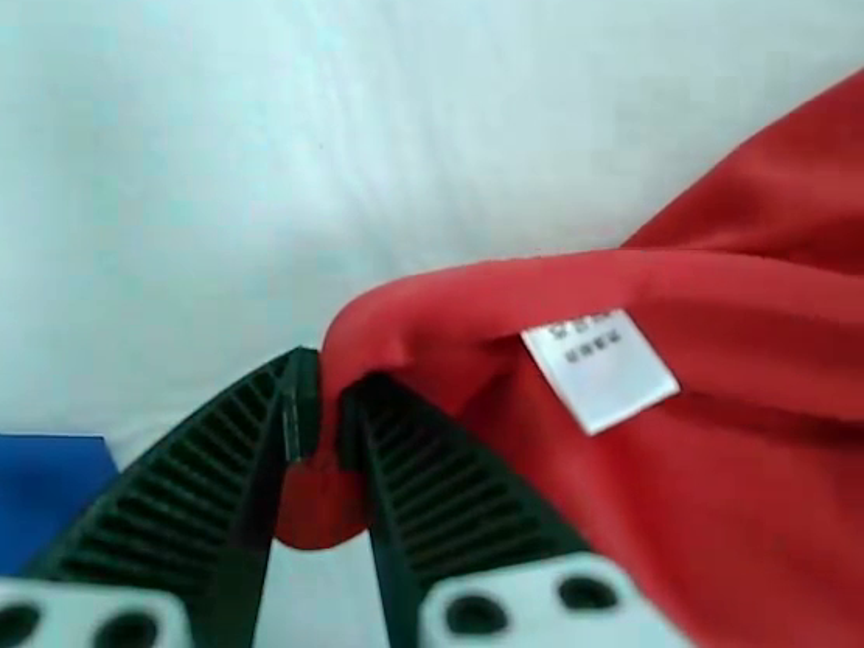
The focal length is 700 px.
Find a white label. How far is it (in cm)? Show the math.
Pixel: (599, 369)
Endpoints: (574, 321), (634, 415)
Size in the image = sqrt((634 - 574)^2 + (415 - 321)^2) = 112 px
Real size ≈ 2.2 cm
Distance from the camera = focal length * real size / size in the image = 700 * 2.2 / 112 = 13.8 cm
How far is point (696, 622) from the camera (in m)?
0.14
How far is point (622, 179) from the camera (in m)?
0.15
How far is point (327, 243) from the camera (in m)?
0.17
